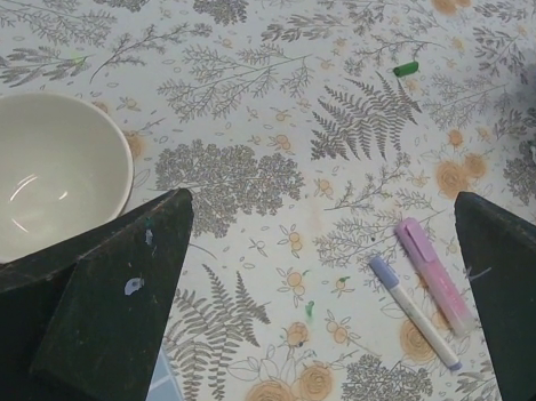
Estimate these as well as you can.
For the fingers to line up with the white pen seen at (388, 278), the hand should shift 56 mm to the right.
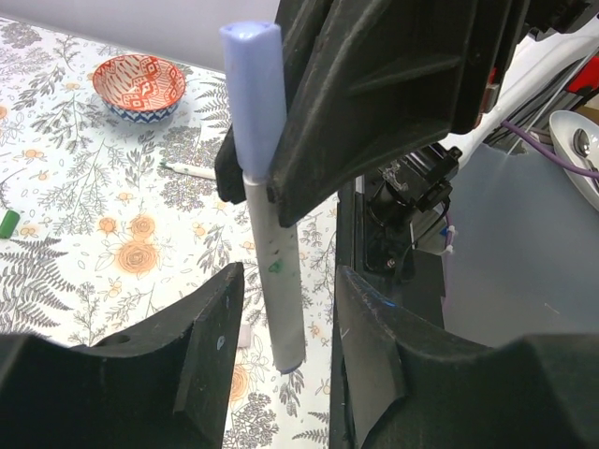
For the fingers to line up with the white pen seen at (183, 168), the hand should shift 147 mm to the left.
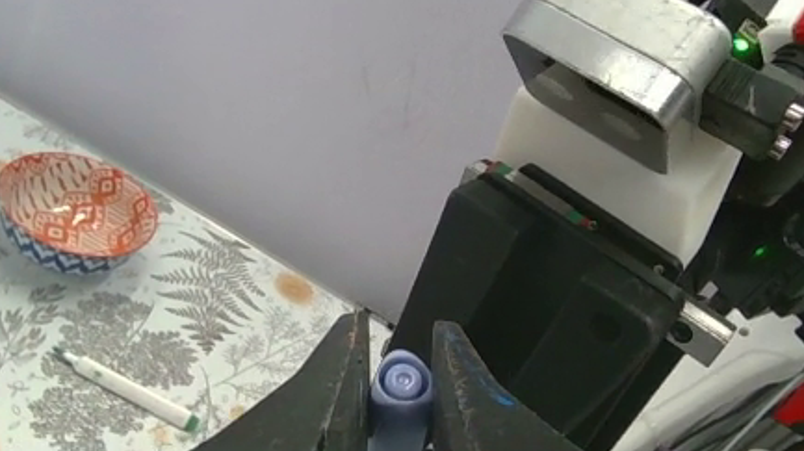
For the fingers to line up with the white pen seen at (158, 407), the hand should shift 173 mm to the left.
